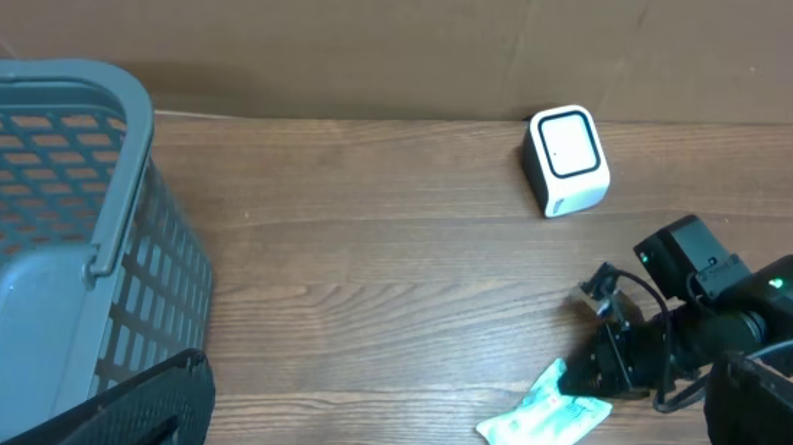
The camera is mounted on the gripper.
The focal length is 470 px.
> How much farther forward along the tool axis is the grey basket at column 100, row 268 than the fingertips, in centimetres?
17.4 centimeters
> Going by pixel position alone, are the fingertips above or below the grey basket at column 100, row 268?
below
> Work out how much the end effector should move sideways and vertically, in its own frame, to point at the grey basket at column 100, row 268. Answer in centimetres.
22.2 centimeters left and 8.8 centimeters down
